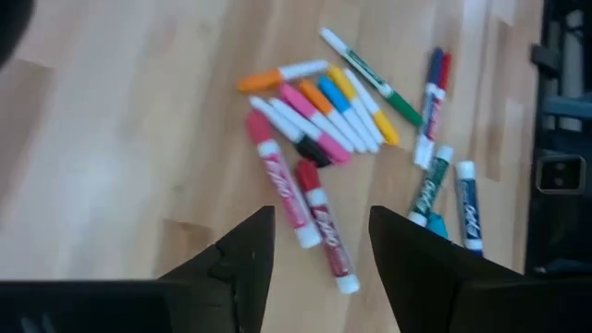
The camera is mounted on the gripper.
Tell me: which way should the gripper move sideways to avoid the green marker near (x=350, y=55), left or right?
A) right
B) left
B)
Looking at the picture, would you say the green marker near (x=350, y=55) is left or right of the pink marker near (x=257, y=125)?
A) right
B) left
A)
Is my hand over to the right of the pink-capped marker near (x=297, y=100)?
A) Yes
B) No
A)
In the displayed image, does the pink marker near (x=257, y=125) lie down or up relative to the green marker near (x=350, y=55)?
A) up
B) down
B)
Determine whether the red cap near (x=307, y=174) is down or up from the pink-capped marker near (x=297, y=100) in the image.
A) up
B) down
B)
